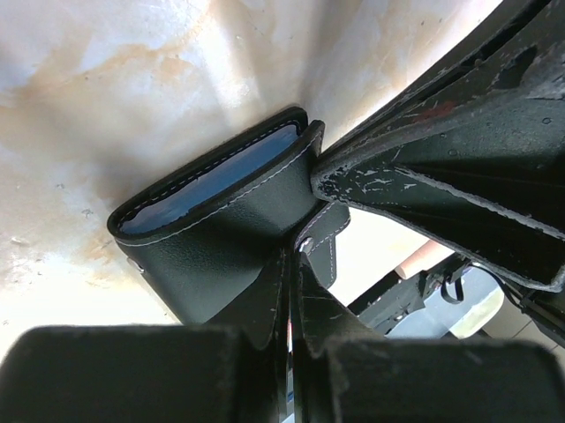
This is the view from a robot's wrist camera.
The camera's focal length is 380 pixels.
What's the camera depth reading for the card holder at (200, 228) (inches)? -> Roughly 4.5 inches from the viewpoint.
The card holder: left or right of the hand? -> Left.
